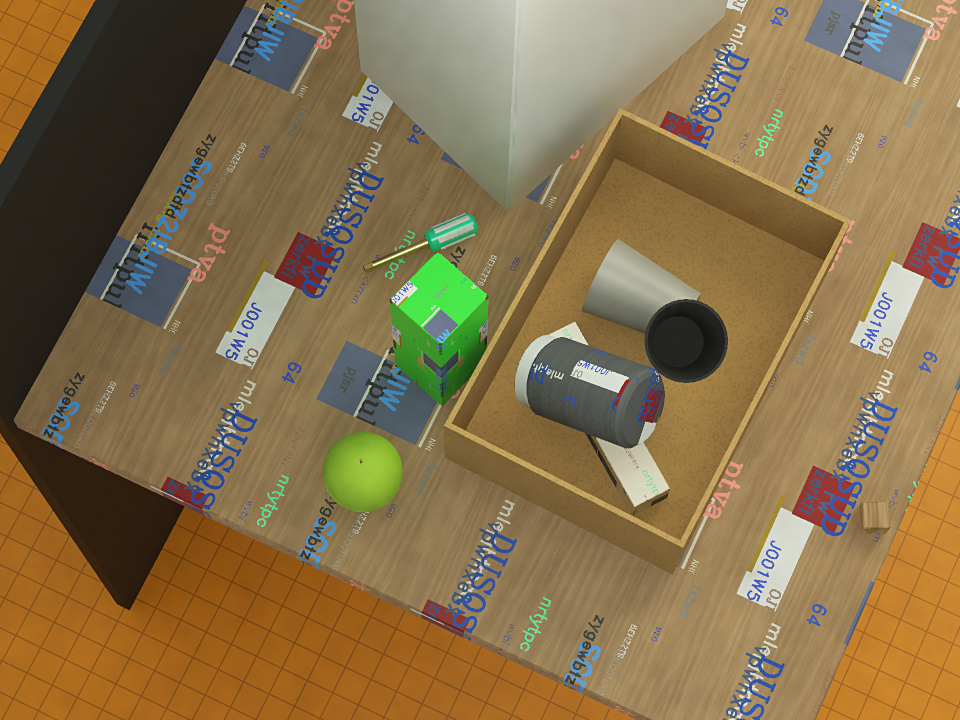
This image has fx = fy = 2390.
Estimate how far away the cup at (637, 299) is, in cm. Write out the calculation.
True size: about 7.0 cm
Edge pixels: (622, 324), (659, 266)
Apparent size = sqrt((659 - 622)^2 + (324 - 266)^2) = 69 px
Depth = focal length * true size / apparent size = 2390 * 7.0 / 69 = 242.5 cm
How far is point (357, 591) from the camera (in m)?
3.346
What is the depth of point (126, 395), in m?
2.457
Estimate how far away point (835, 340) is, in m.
2.480
